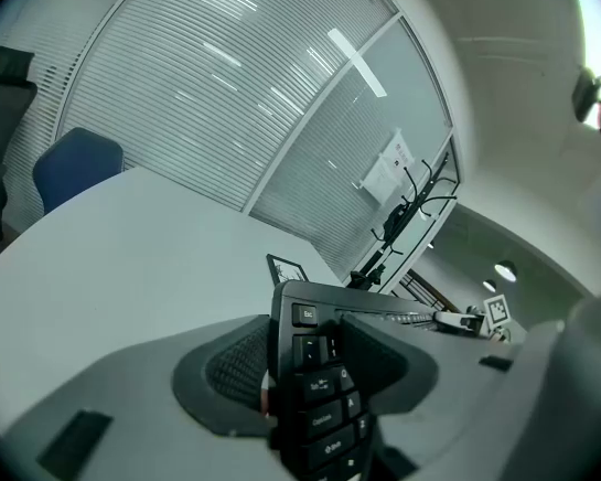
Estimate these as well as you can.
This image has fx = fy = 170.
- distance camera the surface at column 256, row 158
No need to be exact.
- ~71 centimetres
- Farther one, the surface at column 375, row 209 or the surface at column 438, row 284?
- The surface at column 438, row 284
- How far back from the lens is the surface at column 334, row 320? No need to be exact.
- ~12 centimetres
